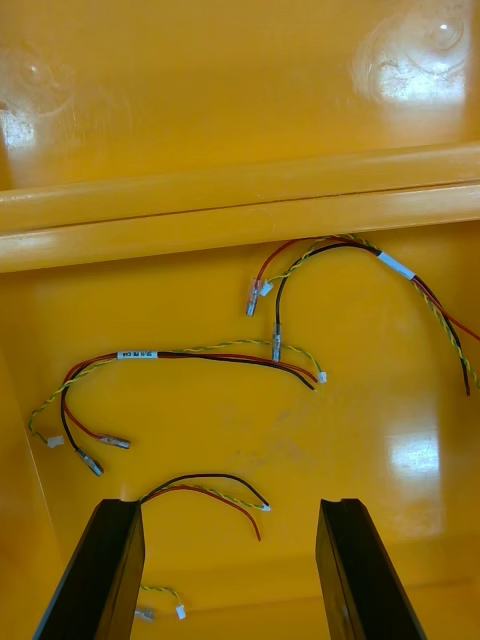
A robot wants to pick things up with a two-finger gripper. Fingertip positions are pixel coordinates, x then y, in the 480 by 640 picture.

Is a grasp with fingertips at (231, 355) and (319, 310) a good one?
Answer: Yes

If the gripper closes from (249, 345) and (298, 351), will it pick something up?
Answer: Yes

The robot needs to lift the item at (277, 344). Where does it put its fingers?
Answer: [[249, 334], [301, 335]]

